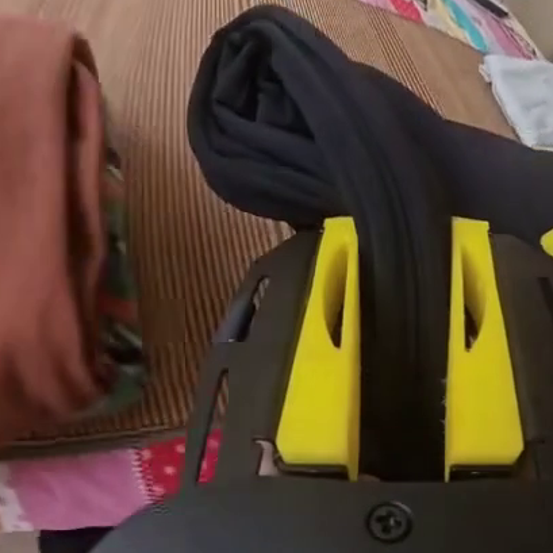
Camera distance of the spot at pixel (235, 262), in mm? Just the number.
442
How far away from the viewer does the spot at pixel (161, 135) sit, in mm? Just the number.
478
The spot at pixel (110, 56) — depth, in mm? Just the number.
498
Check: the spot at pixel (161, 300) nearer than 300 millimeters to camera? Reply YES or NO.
NO
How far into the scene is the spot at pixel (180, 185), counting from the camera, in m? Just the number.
0.459
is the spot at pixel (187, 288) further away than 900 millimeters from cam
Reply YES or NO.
NO
